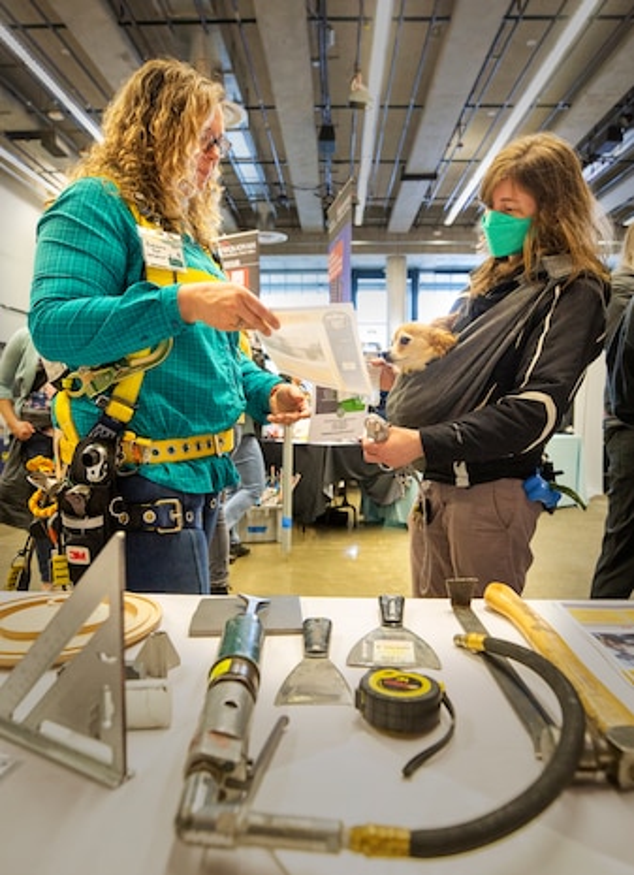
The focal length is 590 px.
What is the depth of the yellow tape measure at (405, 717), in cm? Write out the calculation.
Edges: (367, 670), (429, 760)
Real size ≈ 11.5 cm
Size in the image = √((429 - 367)² + (760 - 670)²) = 109 px
Distance from the camera = focal length · real size / size in the image = 590 · 11.5 / 109 = 62.2 cm
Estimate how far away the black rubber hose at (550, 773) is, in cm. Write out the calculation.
Edges: (509, 641), (428, 859)
Real size ≈ 17.6 cm
Size in the image = √((509 - 428)² + (859 - 641)²) = 233 px
Distance from the camera = focal length · real size / size in the image = 590 · 17.6 / 233 = 44.6 cm
